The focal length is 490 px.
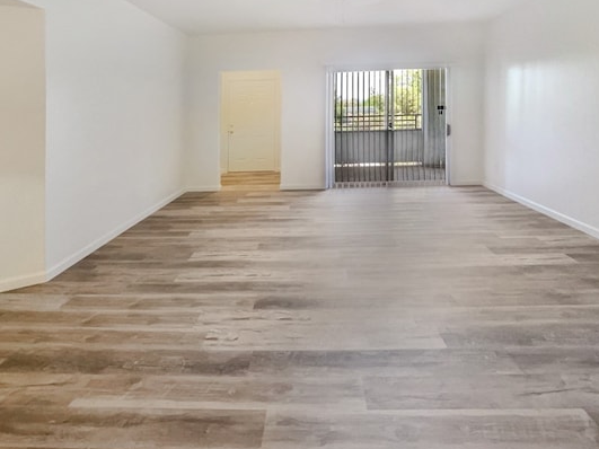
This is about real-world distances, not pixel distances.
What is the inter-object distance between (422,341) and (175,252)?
8.74ft

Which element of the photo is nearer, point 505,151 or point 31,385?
point 31,385

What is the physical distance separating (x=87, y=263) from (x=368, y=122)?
238 inches

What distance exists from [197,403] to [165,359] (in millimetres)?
468

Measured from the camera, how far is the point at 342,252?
433 cm

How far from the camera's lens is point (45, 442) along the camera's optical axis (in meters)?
1.76

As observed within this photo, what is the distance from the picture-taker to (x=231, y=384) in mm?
2148

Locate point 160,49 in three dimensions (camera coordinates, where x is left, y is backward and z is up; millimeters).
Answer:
(1895, -6657, 2398)

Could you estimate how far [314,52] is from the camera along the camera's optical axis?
799 cm

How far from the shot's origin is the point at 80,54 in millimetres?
4171

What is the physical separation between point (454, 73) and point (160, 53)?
4.62 meters

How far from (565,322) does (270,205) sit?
15.1 feet

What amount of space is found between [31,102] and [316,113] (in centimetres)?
521

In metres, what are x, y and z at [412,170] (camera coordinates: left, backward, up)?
(-2.17, -9.30, 1.03)

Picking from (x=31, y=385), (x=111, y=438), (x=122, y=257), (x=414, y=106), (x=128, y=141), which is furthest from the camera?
(x=414, y=106)

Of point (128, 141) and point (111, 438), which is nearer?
point (111, 438)

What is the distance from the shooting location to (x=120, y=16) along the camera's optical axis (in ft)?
17.0

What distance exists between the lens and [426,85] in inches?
353

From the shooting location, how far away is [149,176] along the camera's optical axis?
6.34 m

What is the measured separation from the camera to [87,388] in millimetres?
2131

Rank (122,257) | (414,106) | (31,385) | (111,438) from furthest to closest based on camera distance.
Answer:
(414,106), (122,257), (31,385), (111,438)

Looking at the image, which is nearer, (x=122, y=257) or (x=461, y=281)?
(x=461, y=281)

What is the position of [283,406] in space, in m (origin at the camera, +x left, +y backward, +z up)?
(0.06, -1.96, -0.73)
